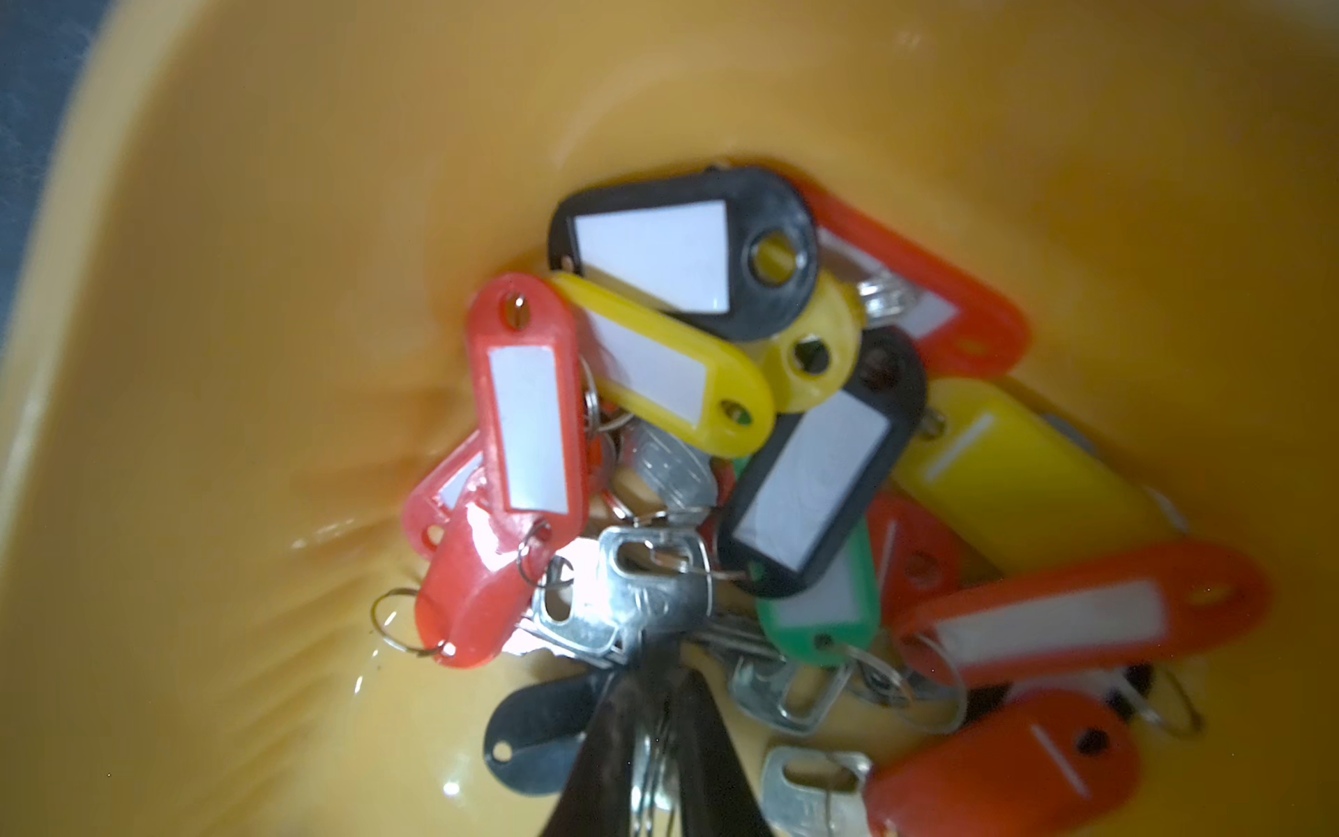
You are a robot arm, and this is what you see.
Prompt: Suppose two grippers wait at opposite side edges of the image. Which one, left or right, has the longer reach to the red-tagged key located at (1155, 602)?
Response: Left

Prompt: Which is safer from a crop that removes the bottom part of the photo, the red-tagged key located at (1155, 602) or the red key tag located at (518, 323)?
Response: The red key tag

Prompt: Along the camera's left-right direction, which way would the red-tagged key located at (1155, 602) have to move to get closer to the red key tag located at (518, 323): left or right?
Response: Left

